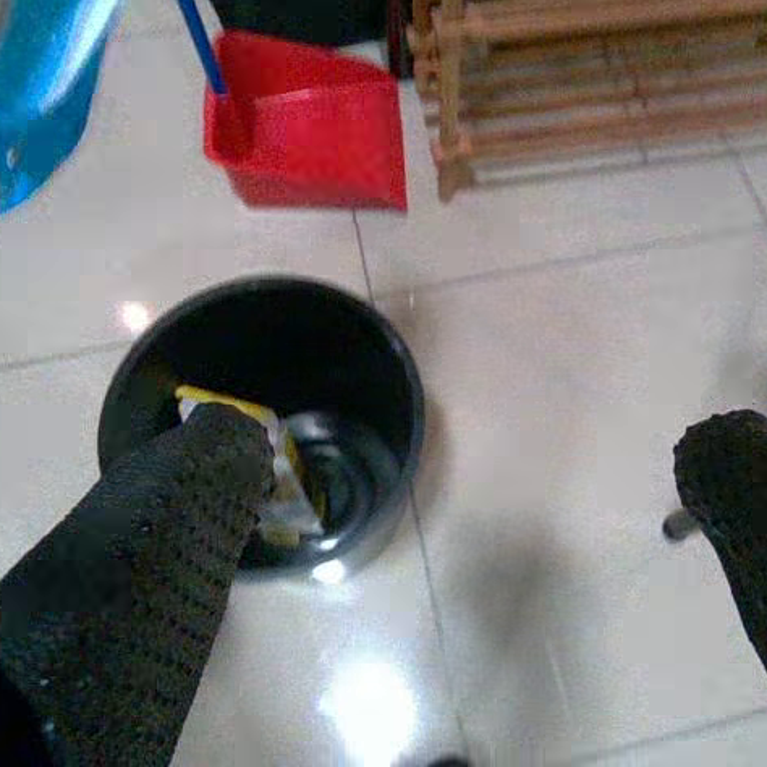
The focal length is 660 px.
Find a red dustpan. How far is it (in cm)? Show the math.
Location: (303, 131)
Edge pixels: (204, 118), (400, 122)
Apparent span = sqrt((400 - 204)**2 + (122 - 118)**2) = 196 px
Actual span ~ 25.1 cm
Depth = focal length * actual span / apparent span = 660 * 25.1 / 196 = 84.5 cm
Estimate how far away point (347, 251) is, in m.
0.822
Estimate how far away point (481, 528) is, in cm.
68.4
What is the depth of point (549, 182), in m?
0.858
